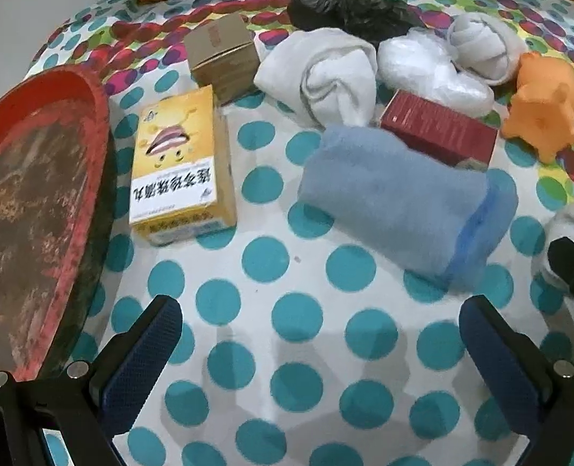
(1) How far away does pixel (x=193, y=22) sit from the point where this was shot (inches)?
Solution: About 10.8 in from the camera.
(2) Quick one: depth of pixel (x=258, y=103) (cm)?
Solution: Its depth is about 21.4 cm.
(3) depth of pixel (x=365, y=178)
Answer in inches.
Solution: It's 5.2 in away.
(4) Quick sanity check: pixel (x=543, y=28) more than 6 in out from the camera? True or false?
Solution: True.
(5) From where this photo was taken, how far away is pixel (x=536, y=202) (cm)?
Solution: Depth: 15.5 cm.
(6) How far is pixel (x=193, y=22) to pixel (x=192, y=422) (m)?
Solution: Somewhere around 0.335 m.
